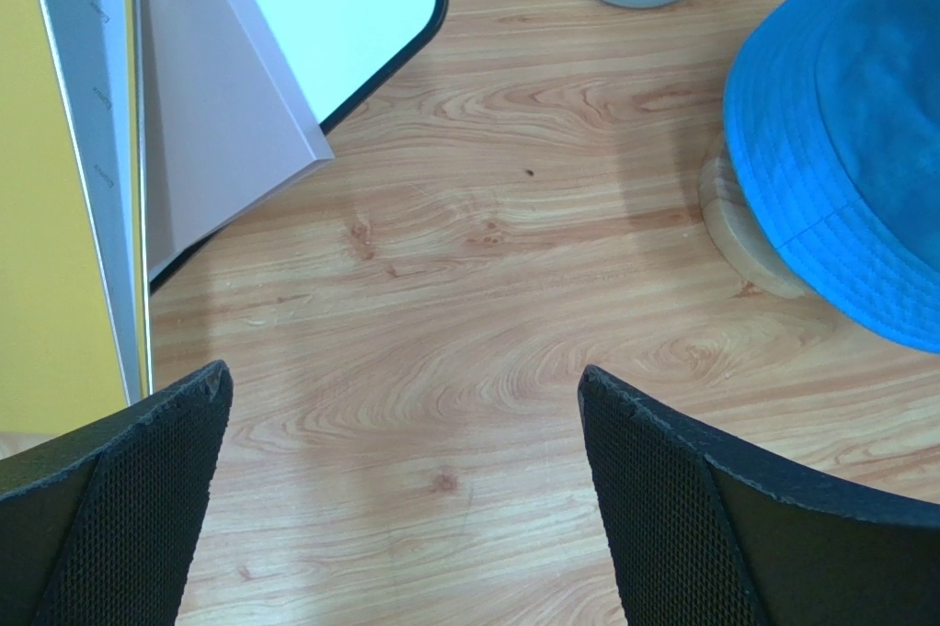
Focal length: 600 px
If a spotlight crossed the photo starting at the left edge, would it light the round wooden stand at [743, 245] before or after lighting the centre?

after

If something struck the round wooden stand at [743, 245] on its right as seen in the photo, would the round wooden stand at [743, 245] move toward the middle or the edge of the frame?

the middle

